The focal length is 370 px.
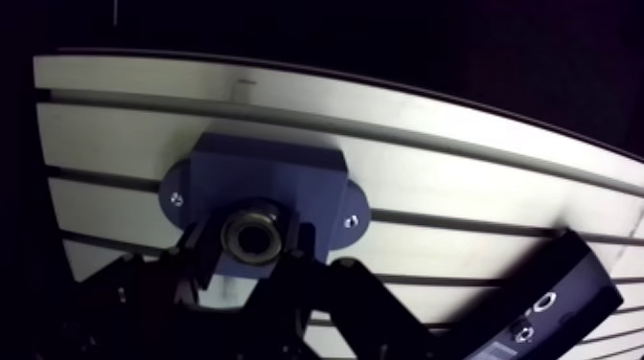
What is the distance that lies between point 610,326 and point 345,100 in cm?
43.6

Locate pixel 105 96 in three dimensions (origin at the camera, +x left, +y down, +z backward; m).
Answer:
(0.117, -0.052, -0.174)

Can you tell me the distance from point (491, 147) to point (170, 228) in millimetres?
201

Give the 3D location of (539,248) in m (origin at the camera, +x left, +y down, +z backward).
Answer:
(-0.169, 0.045, -0.242)

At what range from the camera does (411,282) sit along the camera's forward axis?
249mm

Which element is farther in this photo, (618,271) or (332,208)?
(618,271)

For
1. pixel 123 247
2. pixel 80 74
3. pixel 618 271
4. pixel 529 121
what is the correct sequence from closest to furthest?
pixel 80 74 < pixel 529 121 < pixel 123 247 < pixel 618 271

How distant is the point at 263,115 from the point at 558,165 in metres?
0.196

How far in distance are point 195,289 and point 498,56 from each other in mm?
186

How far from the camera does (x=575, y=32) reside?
0.163 m

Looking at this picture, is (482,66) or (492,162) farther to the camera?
(492,162)

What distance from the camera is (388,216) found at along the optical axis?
22.3 cm

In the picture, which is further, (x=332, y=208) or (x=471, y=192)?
(x=471, y=192)

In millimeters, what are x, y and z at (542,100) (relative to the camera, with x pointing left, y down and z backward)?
(-134, -54, -185)

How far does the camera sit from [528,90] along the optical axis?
18.2cm

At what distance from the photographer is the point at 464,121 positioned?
0.189m

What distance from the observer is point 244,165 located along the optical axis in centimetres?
16.8

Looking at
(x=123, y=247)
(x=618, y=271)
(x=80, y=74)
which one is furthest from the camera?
(x=618, y=271)

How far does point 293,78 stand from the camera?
173mm

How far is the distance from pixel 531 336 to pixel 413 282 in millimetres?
163

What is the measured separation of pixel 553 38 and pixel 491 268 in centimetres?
16.6

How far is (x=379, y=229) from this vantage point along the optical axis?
22.1 cm

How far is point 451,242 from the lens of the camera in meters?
0.230
